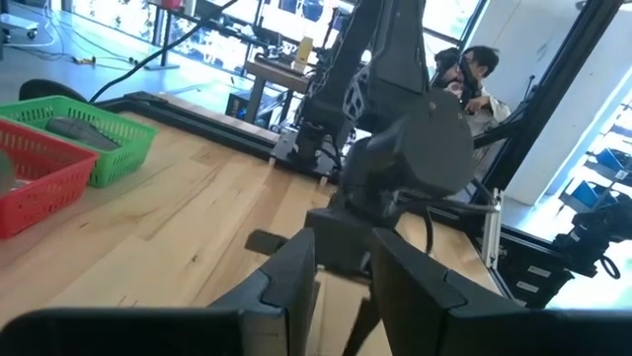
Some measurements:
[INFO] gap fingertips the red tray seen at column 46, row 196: 33.1 centimetres
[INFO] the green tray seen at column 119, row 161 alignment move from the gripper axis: 26.1 centimetres left and 5.8 centimetres down
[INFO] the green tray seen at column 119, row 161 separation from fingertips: 39.3 centimetres
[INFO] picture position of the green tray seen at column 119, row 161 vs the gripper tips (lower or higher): higher
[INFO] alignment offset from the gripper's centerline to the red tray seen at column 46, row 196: 27.0 centimetres left and 6.1 centimetres down
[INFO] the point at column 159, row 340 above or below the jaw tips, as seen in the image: below
